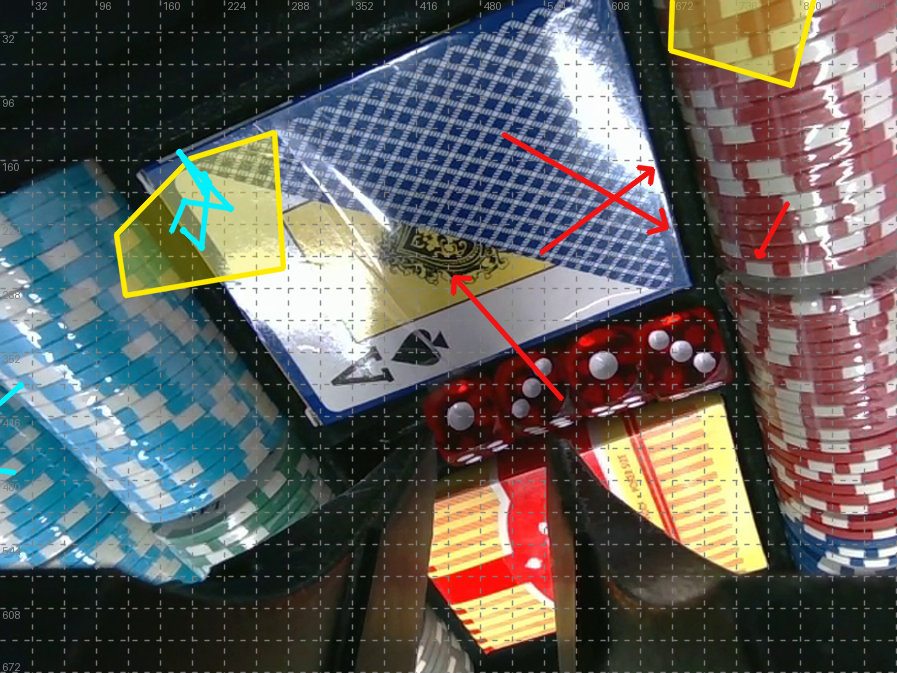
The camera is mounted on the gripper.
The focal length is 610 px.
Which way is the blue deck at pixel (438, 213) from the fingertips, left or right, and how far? 1 centimeter left
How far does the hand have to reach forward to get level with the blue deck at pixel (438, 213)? 2 centimeters
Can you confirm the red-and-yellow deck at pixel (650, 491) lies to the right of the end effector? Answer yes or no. Yes
